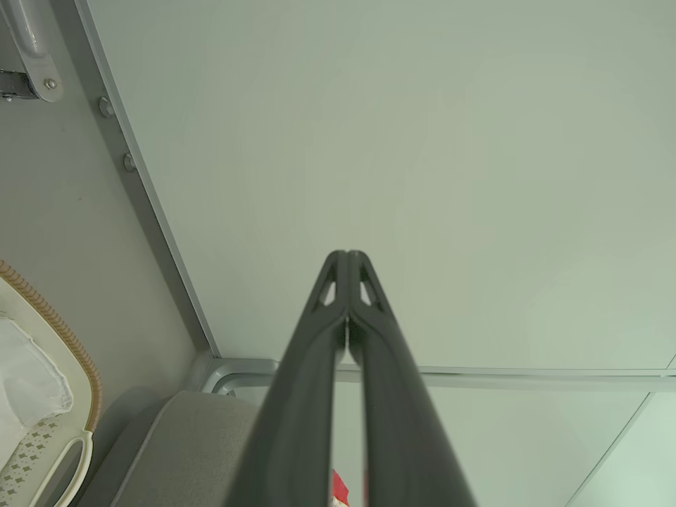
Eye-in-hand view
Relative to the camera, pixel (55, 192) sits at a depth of 530 millimetres.
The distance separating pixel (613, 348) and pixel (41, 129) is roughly 1163 millimetres.
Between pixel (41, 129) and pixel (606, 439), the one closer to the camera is pixel (41, 129).
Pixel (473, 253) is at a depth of 659 millimetres.
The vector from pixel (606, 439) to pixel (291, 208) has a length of 1047 millimetres.
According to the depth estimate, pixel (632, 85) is 461 millimetres from the camera.
